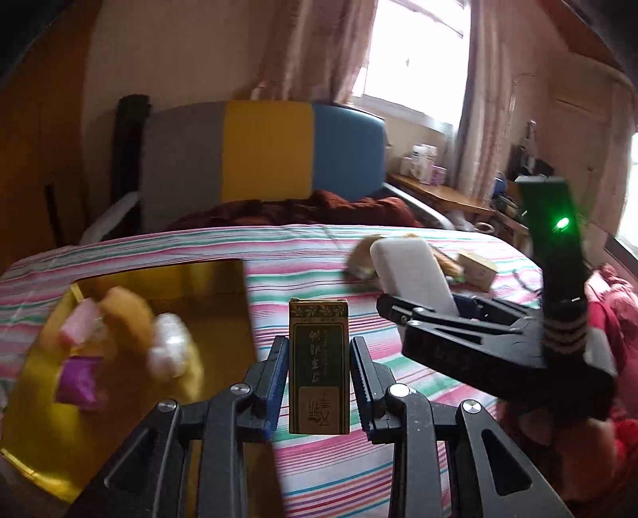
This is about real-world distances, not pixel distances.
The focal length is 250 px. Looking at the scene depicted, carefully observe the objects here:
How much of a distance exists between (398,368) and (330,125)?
3.394 ft

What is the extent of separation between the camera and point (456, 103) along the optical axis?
3.976 ft

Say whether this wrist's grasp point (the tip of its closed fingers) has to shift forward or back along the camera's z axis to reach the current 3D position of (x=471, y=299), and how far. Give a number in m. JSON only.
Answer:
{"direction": "forward", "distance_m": 0.045}

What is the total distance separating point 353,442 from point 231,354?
14.9 cm

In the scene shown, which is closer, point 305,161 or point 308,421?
point 308,421

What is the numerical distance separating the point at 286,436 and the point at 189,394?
99 mm

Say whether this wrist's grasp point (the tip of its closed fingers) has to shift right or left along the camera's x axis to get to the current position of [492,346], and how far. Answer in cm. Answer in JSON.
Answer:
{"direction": "right", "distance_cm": 8.2}

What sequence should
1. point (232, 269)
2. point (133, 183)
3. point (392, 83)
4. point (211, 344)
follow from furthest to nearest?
point (392, 83), point (133, 183), point (232, 269), point (211, 344)

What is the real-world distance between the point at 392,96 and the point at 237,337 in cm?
164.8

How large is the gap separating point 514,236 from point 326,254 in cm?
210.1

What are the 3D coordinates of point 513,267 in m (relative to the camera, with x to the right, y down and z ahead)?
(0.580, -0.030, 0.546)

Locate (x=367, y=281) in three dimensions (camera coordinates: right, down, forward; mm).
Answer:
(80, 6, 380)

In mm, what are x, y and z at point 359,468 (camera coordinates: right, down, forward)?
(34, 152, 148)

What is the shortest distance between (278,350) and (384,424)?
57 millimetres

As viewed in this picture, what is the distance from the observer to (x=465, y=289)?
1.339 feet

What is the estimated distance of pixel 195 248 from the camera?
0.410m

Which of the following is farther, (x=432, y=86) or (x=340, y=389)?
(x=432, y=86)

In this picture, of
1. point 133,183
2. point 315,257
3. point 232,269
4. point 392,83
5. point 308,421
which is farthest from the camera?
point 392,83

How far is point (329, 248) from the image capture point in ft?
1.515

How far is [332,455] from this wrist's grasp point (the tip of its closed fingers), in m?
0.112

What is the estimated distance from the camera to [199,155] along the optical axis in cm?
81.4

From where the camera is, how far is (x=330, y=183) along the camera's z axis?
102.0 centimetres

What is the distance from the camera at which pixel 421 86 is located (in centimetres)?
119.4

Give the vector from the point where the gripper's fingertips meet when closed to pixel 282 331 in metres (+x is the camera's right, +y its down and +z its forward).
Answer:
(-0.038, 0.026, 0.141)

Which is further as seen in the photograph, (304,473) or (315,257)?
(315,257)

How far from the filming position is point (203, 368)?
0.712ft

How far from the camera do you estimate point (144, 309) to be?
8.32 inches
